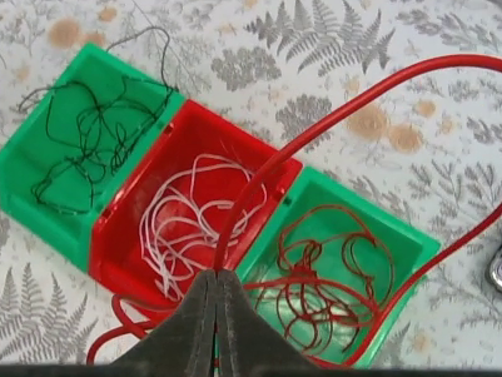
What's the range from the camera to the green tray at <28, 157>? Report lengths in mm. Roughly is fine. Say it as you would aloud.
Four hundred sixty-two millimetres.
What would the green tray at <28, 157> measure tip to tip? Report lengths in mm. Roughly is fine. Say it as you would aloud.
One hundred seventy-nine millimetres.
